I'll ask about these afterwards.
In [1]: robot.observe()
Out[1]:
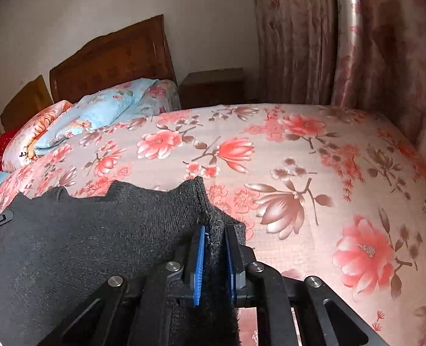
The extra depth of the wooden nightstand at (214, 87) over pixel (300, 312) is 126.2 cm.
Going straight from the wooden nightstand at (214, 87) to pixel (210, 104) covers 14.1 cm.
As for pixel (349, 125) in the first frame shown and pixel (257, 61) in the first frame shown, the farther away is pixel (257, 61) in the first frame shown.
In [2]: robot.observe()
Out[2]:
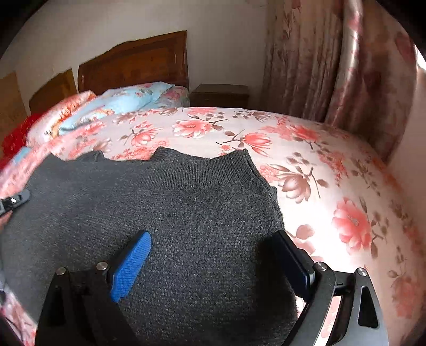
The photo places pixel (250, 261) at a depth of 11.5 cm.
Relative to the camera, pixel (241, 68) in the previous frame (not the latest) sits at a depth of 147.0 cm.
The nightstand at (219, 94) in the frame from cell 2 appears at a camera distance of 128.4 cm.
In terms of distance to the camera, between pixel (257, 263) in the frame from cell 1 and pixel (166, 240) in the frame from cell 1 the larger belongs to pixel (166, 240) in the frame from cell 1.
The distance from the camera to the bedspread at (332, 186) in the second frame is 20.0 cm.
